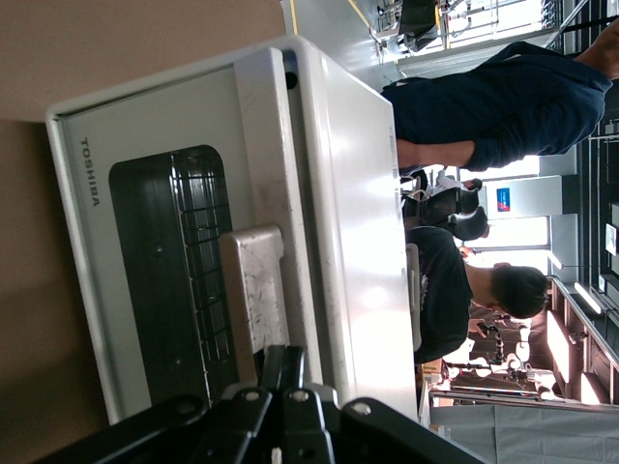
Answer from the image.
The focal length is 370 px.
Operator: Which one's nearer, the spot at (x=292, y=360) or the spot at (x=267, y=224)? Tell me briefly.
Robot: The spot at (x=292, y=360).
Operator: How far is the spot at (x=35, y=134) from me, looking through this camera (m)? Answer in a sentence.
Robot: The spot at (x=35, y=134) sits about 0.250 m away.
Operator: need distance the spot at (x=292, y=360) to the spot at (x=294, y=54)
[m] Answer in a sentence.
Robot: It's about 0.128 m.
